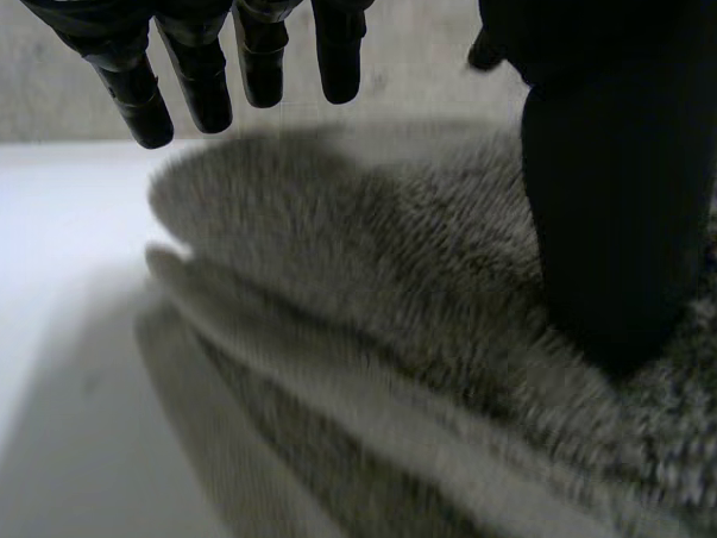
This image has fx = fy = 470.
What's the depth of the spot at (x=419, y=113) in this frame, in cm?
73.5
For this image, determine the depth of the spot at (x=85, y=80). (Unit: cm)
53.6
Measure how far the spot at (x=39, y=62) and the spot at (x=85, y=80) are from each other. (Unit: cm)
4.4
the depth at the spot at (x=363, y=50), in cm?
65.9
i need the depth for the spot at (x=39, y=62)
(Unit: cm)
51.3
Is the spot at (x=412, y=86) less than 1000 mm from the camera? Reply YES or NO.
YES
